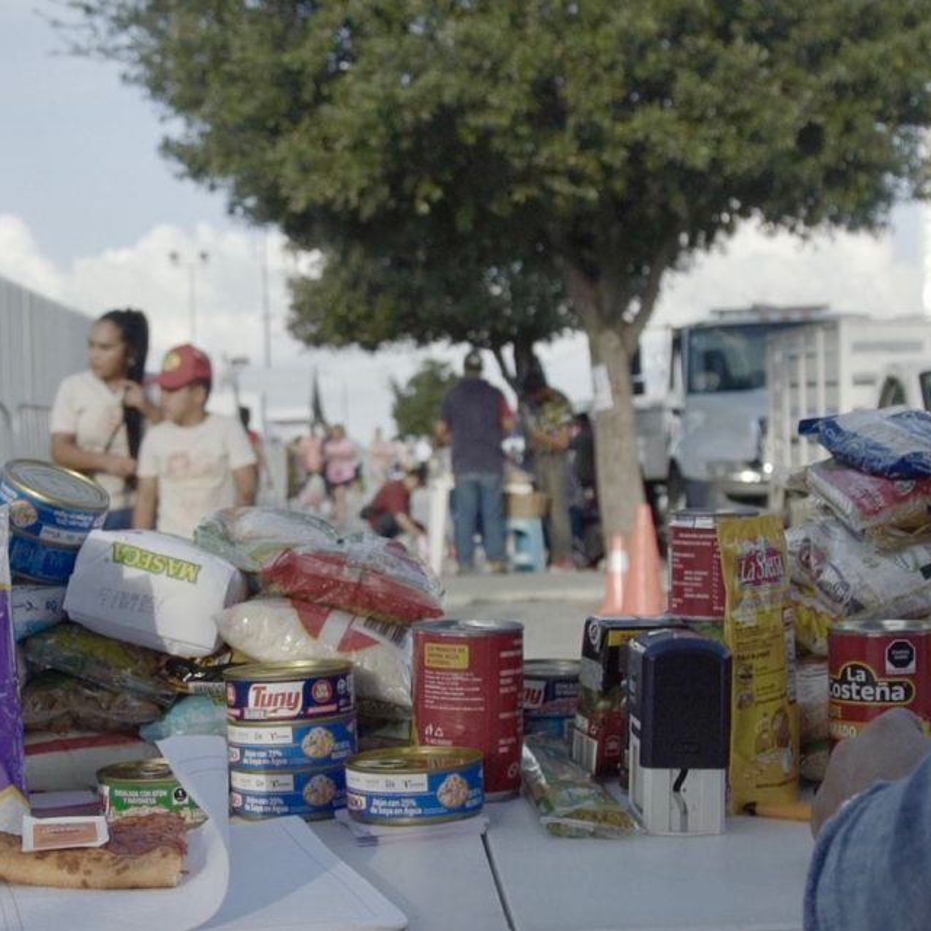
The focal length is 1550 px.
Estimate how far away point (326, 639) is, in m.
2.592
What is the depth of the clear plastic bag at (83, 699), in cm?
260.9
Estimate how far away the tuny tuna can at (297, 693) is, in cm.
223.2
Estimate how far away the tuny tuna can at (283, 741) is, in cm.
224.0
